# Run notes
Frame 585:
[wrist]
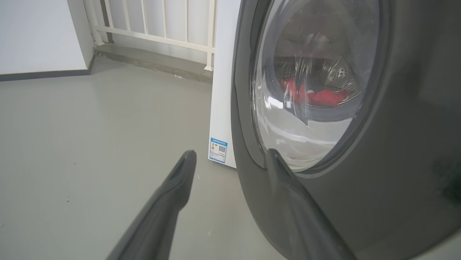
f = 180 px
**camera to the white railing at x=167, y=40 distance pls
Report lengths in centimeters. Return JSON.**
{"answer_cm": 141.5}

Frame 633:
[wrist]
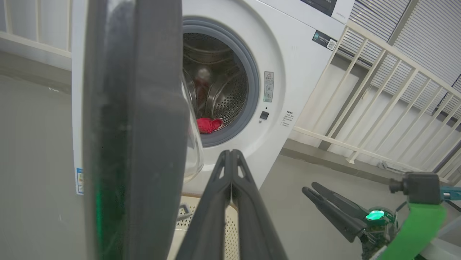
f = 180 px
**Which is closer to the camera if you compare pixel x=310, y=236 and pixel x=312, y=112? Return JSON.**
{"answer": "pixel x=310, y=236"}

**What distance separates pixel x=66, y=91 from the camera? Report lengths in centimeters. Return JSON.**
{"answer_cm": 112.5}

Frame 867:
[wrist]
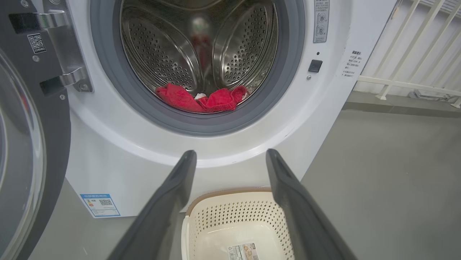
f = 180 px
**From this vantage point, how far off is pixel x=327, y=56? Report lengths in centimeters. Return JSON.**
{"answer_cm": 32.6}

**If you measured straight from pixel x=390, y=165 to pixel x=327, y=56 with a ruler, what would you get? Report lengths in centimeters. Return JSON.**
{"answer_cm": 93.6}

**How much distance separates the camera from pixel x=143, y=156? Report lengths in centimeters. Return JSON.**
{"answer_cm": 37.6}

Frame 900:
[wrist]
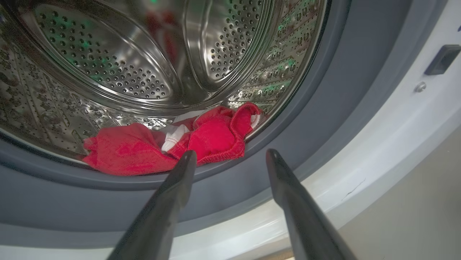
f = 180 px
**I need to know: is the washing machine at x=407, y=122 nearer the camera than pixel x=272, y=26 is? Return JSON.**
{"answer": true}

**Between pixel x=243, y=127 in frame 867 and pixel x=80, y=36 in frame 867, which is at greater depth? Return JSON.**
{"answer": "pixel x=243, y=127 in frame 867"}

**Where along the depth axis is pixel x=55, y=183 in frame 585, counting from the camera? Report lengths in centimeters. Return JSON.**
{"answer_cm": 59.3}

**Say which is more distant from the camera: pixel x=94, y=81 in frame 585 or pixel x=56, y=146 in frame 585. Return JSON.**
{"answer": "pixel x=94, y=81 in frame 585"}

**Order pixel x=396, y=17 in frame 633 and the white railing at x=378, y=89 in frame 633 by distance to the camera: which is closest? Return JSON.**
{"answer": "pixel x=396, y=17 in frame 633"}

